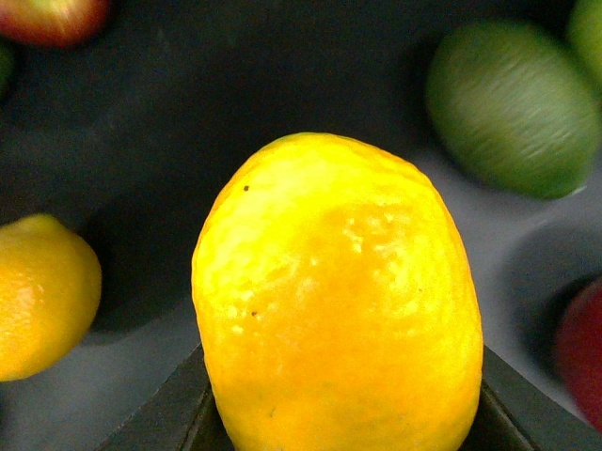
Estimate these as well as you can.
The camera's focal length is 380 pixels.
**Question:** Does pixel (288, 53) or pixel (251, 286) sit farther from the camera?
**Answer:** Pixel (288, 53) is further away.

**Question:** Where in the image do you see a green fruit, and how far from the camera (in m)? It may not be in the frame, in which case answer "can't see it".
**Answer:** (513, 107), 0.151 m

**Question:** distance camera pixel (242, 334)
**Answer:** 0.062 m or so.

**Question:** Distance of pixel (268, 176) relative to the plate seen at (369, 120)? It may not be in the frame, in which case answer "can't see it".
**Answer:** can't see it

**Question:** At which pixel can you see a lemon, and how far away, in m? It may not be in the frame, in which case answer "can't see it".
**Answer:** (340, 291), 0.059 m

